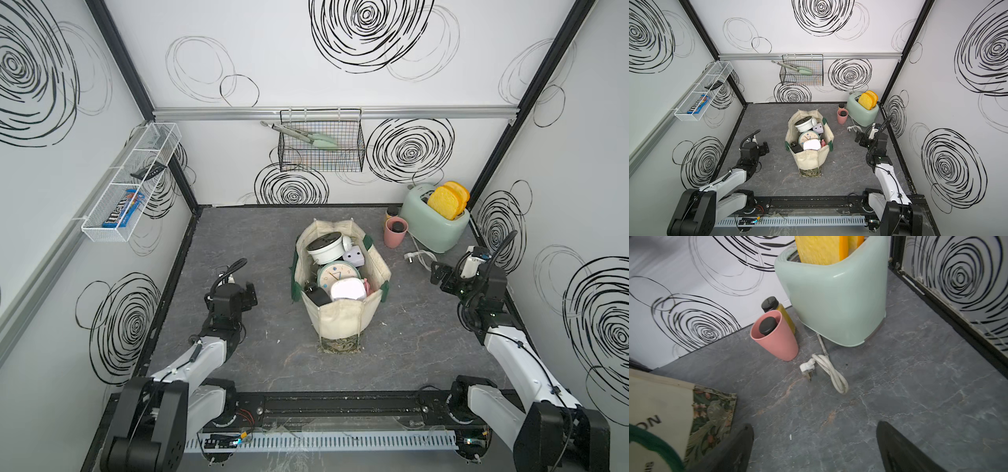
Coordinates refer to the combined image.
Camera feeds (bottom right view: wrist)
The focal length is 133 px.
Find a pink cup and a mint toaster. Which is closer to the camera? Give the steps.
Pink cup: at (775, 338), depth ~ 26.7 cm
Mint toaster: at (838, 303), depth ~ 20.7 cm
Depths: 20.7 < 26.7
Closer to the camera: mint toaster
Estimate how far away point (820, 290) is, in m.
0.210
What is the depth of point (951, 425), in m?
0.179
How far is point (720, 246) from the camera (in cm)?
37.3
